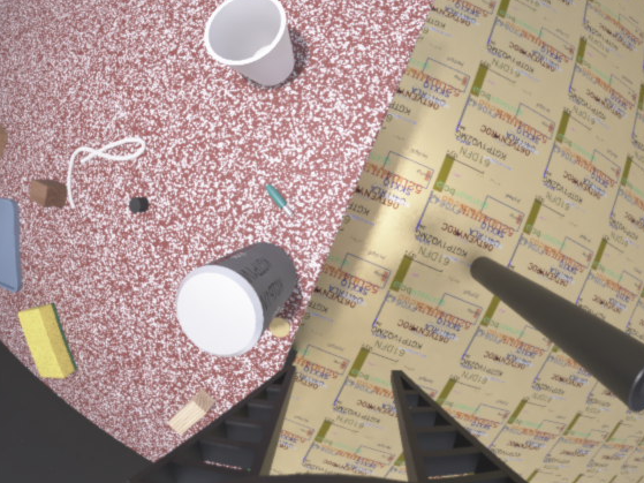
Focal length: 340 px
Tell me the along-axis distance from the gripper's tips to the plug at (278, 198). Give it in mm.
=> 199 mm
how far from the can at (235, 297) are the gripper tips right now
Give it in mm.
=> 111 mm
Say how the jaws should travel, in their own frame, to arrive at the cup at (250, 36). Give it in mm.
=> 91 mm left, 218 mm up and 179 mm forward
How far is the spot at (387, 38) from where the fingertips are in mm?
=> 306 mm
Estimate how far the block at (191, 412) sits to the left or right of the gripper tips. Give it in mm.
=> 176 mm left
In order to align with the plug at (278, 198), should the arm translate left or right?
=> Left
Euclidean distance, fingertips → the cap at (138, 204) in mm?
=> 301 mm
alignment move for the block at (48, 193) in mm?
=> 361 mm left and 80 mm up
